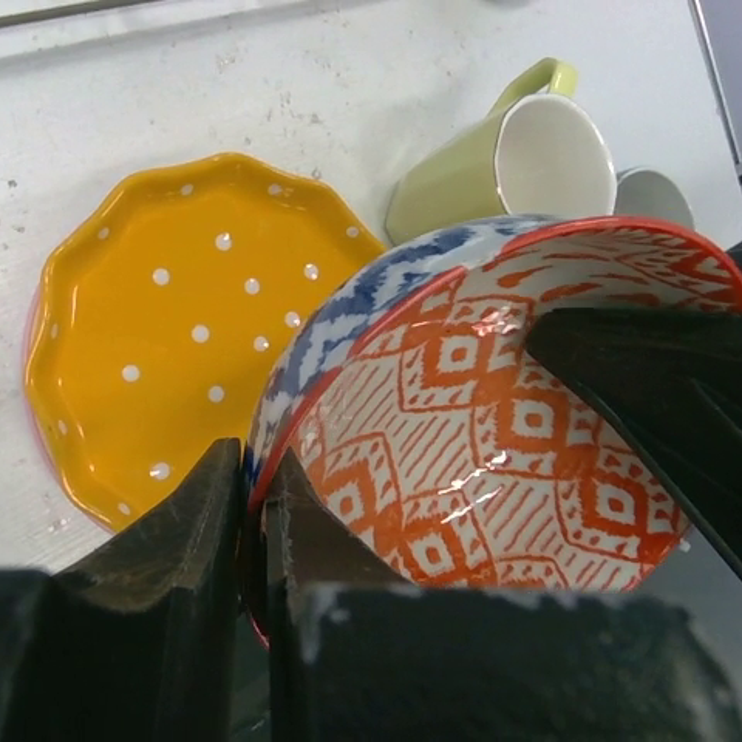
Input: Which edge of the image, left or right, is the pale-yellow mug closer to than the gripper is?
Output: right
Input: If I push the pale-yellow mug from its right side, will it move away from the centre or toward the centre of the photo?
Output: toward the centre
